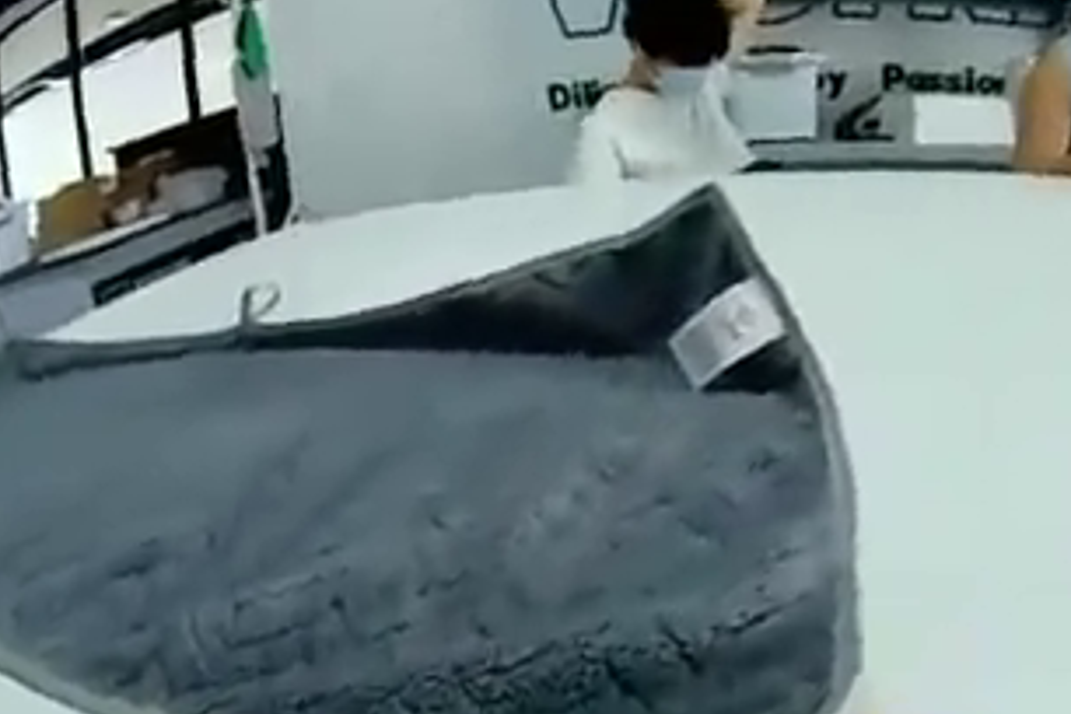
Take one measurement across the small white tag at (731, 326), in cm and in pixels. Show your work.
Physical size ≈ 5.3 cm
Edges: (676, 361), (772, 302)
Apparent size = √((772 − 676)² + (361 − 302)²) = 113 px
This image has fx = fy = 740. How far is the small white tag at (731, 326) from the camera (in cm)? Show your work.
Distance from the camera = focal length × physical size ÷ apparent size = 740 × 5.3 ÷ 113 = 34.7 cm
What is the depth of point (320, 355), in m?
0.45
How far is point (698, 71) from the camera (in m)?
1.56
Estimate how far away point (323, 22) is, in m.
2.70
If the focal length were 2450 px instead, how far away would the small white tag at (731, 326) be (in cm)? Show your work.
Distance from the camera = focal length × physical size ÷ apparent size = 2450 × 5.3 ÷ 113 = 114.9 cm
